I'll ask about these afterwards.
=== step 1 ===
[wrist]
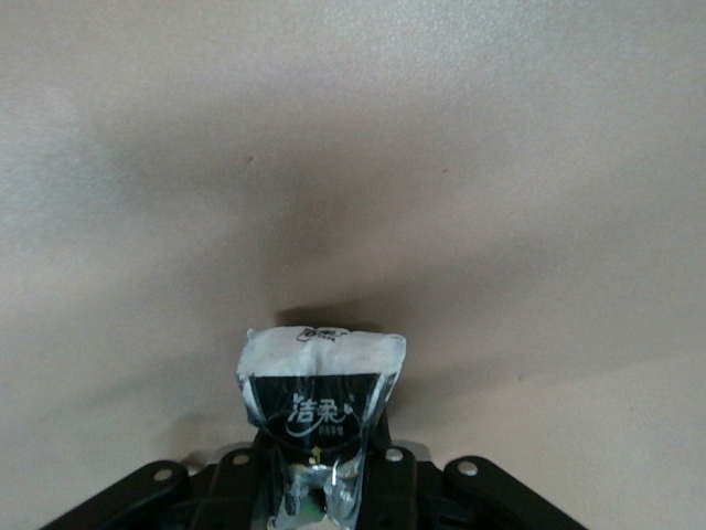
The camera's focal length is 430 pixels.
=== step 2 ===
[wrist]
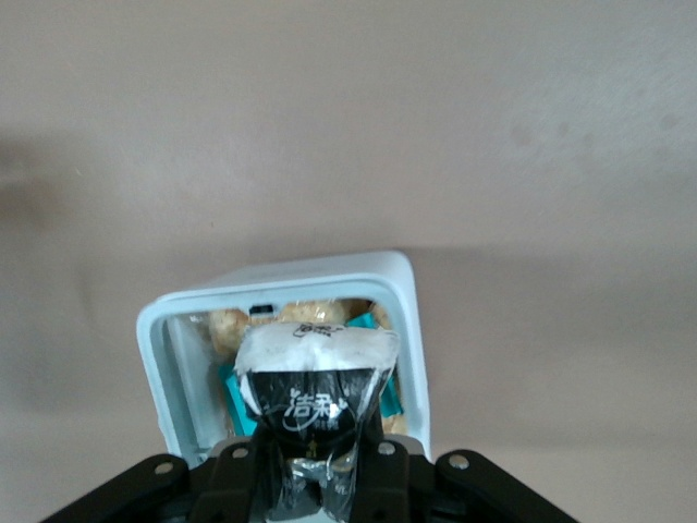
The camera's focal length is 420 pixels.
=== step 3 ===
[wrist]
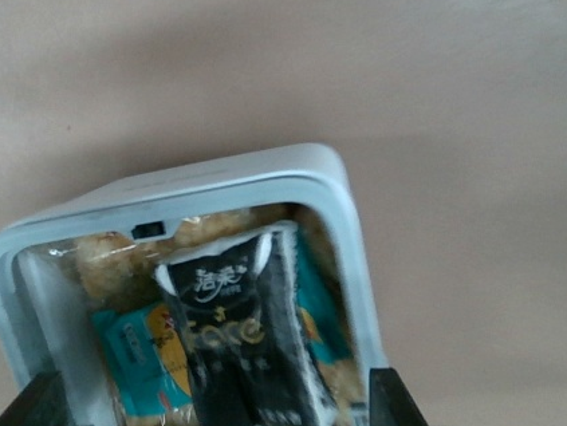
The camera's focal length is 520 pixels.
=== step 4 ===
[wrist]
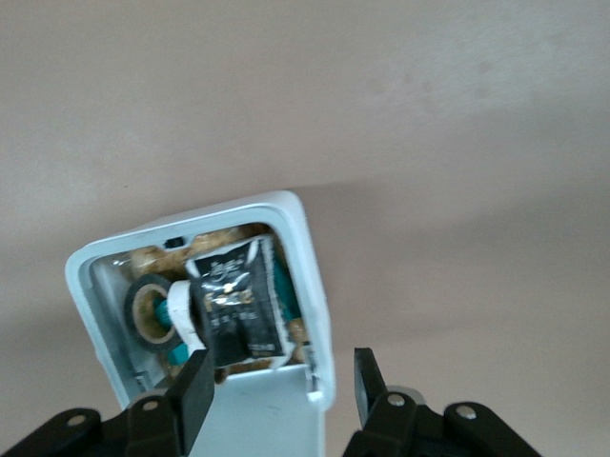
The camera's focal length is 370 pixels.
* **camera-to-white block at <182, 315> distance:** 23.6 cm
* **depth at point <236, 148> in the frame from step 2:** 32.1 cm
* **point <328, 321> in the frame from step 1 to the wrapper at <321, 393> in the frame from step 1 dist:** 3.8 cm
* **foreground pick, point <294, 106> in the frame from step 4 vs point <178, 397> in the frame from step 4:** Point <178, 397> in the frame from step 4
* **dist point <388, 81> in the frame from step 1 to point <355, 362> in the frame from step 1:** 8.0 cm
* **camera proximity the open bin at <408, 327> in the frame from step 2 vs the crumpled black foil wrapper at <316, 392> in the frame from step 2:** The crumpled black foil wrapper
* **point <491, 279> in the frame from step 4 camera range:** 34.1 cm
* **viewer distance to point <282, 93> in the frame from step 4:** 31.2 cm
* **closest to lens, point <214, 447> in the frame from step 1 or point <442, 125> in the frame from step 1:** Point <442, 125> in the frame from step 1
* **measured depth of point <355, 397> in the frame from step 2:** 11.8 cm
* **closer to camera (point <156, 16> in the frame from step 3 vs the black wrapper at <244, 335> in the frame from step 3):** The black wrapper at <244, 335> in the frame from step 3
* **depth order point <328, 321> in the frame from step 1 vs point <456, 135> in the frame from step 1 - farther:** Point <328, 321> in the frame from step 1
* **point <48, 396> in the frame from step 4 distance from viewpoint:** 38.8 cm
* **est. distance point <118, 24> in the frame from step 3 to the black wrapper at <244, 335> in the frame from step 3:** 18.8 cm
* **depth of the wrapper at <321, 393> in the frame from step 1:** 11.8 cm
